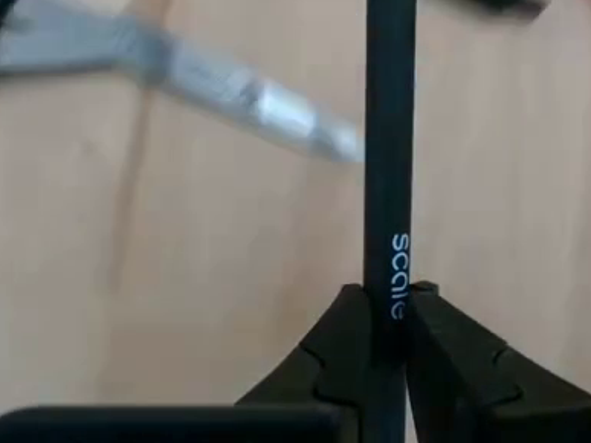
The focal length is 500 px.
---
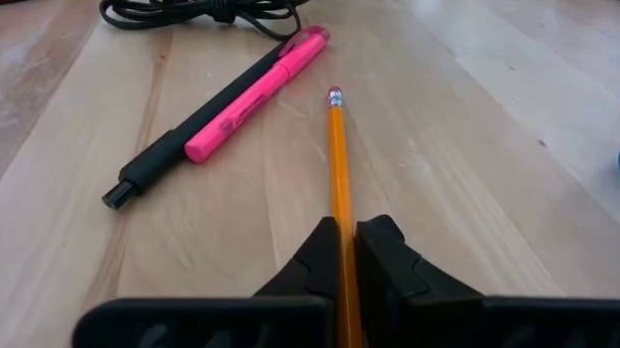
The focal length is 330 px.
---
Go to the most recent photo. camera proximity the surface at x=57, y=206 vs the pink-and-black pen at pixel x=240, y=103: The surface at x=57, y=206
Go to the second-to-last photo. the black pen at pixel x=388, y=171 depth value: 91 millimeters
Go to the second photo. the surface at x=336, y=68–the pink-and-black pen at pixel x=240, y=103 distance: 75 millimeters
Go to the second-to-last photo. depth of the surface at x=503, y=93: 156 millimeters
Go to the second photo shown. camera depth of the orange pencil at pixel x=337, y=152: 135 millimeters
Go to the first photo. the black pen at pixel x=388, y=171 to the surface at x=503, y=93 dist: 88 millimeters
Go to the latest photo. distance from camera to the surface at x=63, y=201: 112 millimeters
